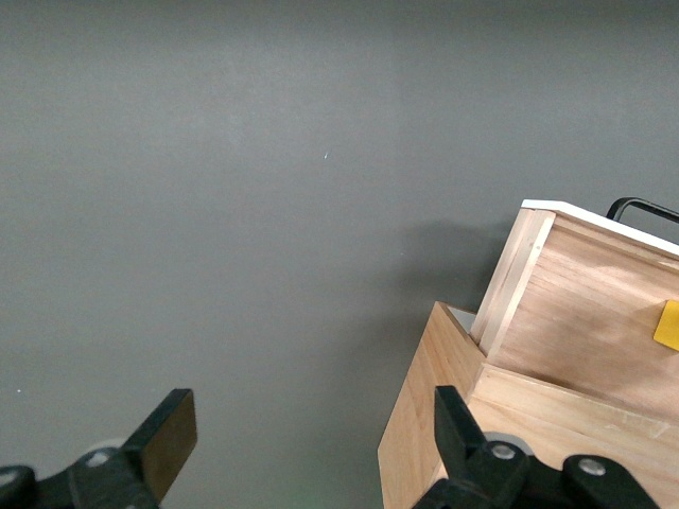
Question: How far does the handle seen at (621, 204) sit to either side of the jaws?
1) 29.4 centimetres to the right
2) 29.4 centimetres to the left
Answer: 1)

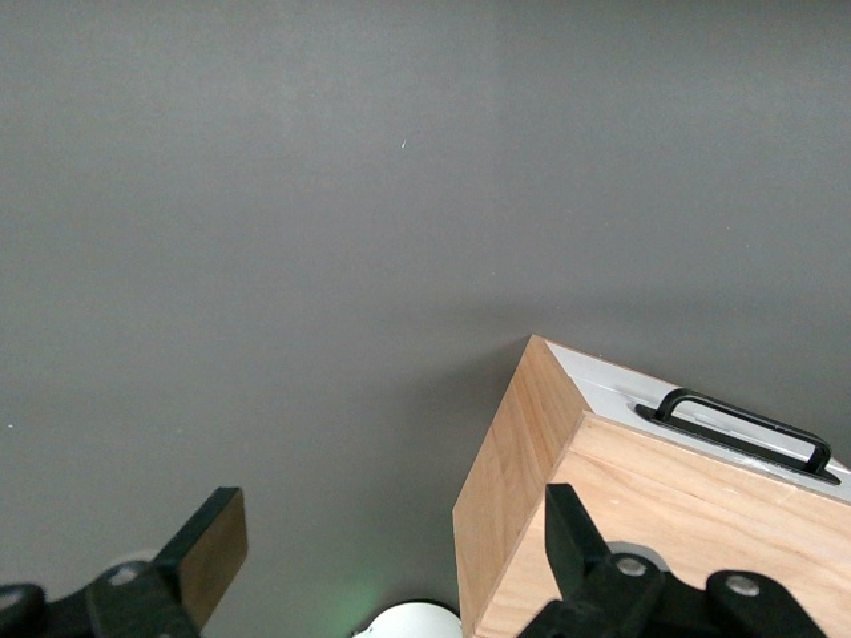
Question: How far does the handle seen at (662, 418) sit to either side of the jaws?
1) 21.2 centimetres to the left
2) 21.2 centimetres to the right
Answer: 2)

